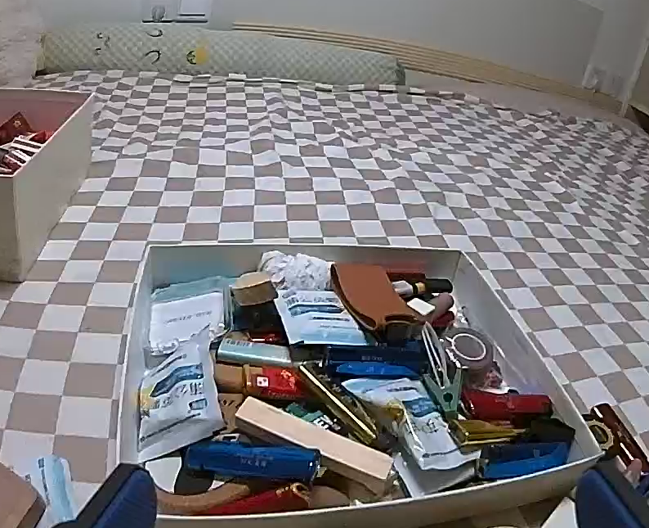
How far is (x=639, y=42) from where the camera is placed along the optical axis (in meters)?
1.392

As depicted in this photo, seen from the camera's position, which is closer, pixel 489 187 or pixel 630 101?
pixel 489 187

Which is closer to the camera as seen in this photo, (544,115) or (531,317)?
(531,317)

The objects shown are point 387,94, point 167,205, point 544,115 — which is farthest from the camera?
point 544,115

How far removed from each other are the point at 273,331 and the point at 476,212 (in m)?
0.421

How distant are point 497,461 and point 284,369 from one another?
0.155 m

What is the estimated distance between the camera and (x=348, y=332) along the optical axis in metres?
0.365

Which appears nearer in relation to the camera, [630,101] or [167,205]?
[167,205]

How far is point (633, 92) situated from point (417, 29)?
0.868 m

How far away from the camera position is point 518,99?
1.313m

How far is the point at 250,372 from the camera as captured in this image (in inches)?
12.83

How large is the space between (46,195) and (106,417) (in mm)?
272

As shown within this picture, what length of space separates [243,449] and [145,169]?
0.490 m

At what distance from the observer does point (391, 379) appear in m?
0.356

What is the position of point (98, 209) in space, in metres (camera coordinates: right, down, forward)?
(-0.274, -0.071, 0.565)

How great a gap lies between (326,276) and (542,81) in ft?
4.373

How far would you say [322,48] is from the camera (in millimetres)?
1176

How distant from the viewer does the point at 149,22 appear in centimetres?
112.0

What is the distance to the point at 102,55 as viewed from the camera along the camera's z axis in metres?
1.010

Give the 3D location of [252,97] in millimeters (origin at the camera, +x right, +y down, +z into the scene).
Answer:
(-149, -340, 980)

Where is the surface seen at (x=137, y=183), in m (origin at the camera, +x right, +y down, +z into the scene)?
(-0.245, -0.109, 0.625)

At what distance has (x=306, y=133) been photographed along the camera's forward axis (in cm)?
84.5

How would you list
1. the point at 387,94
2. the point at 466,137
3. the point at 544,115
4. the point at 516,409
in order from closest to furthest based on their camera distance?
the point at 516,409 < the point at 466,137 < the point at 387,94 < the point at 544,115
